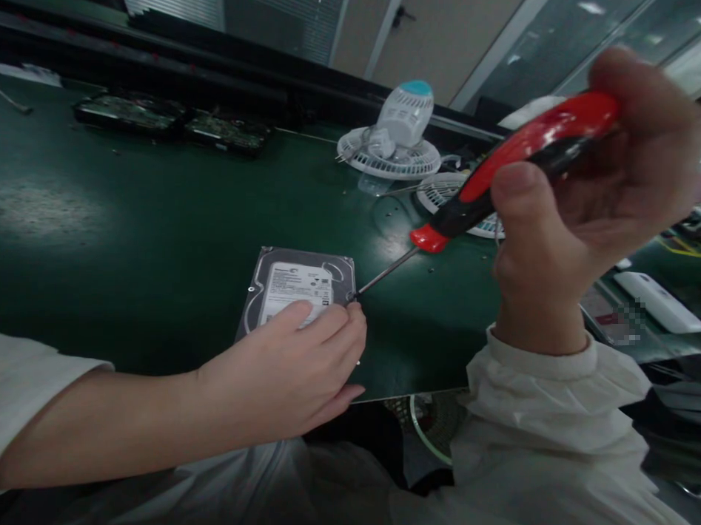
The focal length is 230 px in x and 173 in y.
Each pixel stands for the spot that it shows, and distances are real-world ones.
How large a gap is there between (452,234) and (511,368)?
0.157 meters

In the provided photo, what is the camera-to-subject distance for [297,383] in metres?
0.126

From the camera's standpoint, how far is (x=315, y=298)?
0.215 meters

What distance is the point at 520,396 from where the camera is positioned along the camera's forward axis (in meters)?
0.179

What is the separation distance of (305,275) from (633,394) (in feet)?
0.860

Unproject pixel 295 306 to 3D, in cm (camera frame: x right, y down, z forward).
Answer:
(-3.6, 3.8, 14.6)

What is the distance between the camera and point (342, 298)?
0.224m

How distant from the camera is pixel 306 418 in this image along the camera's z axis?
13.9 centimetres

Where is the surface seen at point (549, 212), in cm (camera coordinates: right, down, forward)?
(8.3, -2.7, 10.4)

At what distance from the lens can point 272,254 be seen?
9.13 inches

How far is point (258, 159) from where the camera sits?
380 millimetres

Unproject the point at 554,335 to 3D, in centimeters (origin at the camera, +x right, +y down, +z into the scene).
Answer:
(13.2, 6.4, 15.4)

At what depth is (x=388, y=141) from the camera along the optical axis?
41.0 cm

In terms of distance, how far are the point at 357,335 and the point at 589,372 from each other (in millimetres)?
172

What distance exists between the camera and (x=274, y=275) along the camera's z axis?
21.8 cm
